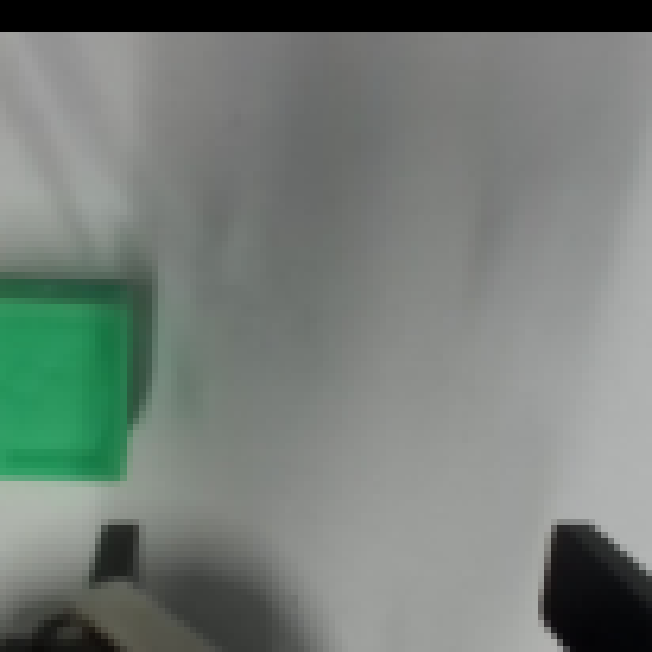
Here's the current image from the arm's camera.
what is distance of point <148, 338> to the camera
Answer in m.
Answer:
Around 0.264 m.
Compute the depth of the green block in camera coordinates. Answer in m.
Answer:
It's 0.211 m away.
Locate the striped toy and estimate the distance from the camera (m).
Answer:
I can't find the striped toy in this picture.
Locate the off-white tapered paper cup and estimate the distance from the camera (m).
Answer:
I don't see any off-white tapered paper cup in this image.
